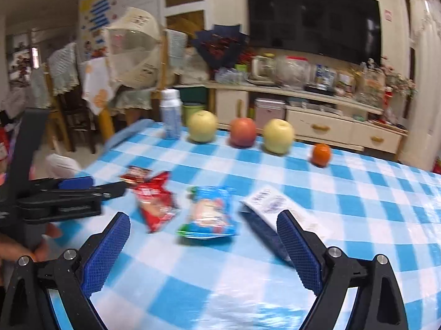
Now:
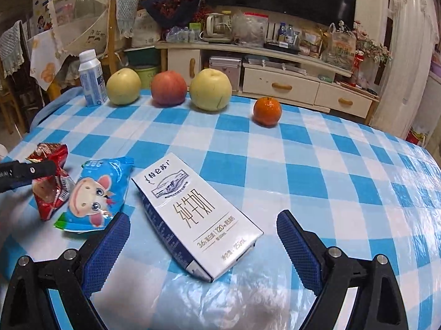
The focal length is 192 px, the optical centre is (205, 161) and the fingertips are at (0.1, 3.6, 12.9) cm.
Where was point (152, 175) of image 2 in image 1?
[258, 199]
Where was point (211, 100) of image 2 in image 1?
[280, 145]
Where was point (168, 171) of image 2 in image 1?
[270, 196]
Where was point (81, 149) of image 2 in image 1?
[176, 176]
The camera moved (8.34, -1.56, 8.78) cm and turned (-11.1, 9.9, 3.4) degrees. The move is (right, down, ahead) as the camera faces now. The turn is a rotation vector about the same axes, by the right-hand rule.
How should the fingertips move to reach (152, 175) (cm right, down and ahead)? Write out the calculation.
Match in image 1: (258, 199)
Lens distortion: small
Without the rotation = (258, 199) rotated by (11.1, -9.9, -3.4) degrees = (224, 159)
Parallax in x = 224 - 152 = 72 px
Pixels from centre = 224 - 205 = 19 px
Depth = (focal length * move right - pixels from centre * move ahead) / parallax = (192 * 8.34 - 19 * 8.78) / 72 = (1601.28 - 166.82) / 72 = 1434.46 / 72 = 19.9 cm
Right of the camera = (x - centre x) * depth / focal length = (152 - 205) * 19.9 / 192 = -5.5 cm
Down from the camera = (y - centre y) * depth / focal length = (175 - 161) * 19.9 / 192 = 1.5 cm
Offset = (right, down, depth) - fingertips = (-5.5, 1.5, 19.9) - (0.1, 3.6, 12.9) = (-5.6, -2.1, 7.0) cm
If I closed now, would that point be between the fingertips? no
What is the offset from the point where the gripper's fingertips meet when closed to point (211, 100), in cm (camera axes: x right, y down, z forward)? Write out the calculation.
Match in image 1: (280, 145)
Lens distortion: too large to triangulate
Depth by eye ~ 32.6 cm
Right of the camera ~ 1.1 cm
Down from the camera ~ -10.7 cm
Offset = (right, down, depth) - fingertips = (1.1, -10.7, 32.6) - (0.1, 3.6, 12.9) = (1.0, -14.3, 19.7) cm
If I closed now, would that point be between the fingertips? no
